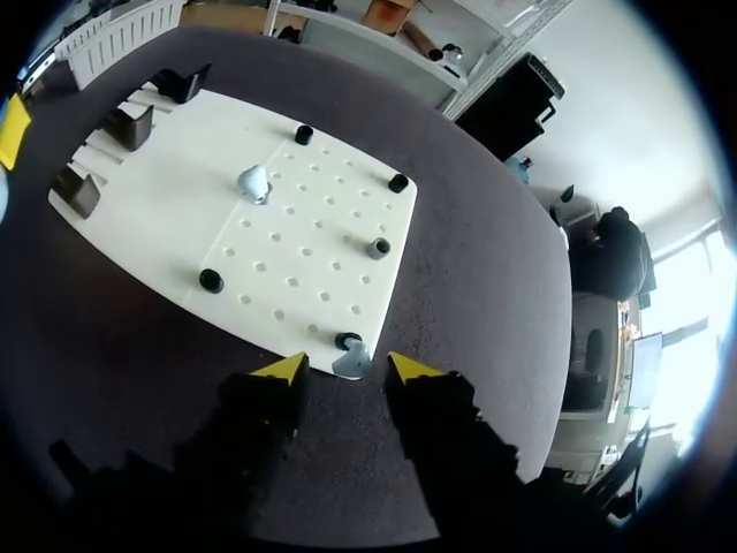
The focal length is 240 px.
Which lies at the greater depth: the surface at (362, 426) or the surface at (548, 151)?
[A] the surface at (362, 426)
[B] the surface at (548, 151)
B
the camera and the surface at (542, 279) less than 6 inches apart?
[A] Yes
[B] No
B
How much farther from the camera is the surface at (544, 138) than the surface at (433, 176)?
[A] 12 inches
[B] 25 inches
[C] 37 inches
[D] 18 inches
C
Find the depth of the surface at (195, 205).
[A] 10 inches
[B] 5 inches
B
